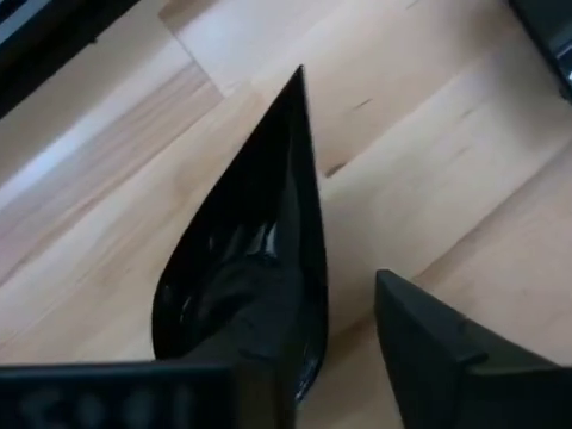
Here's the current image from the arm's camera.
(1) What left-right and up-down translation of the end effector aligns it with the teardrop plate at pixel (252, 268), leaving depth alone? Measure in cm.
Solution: left: 2.5; up: 0.8
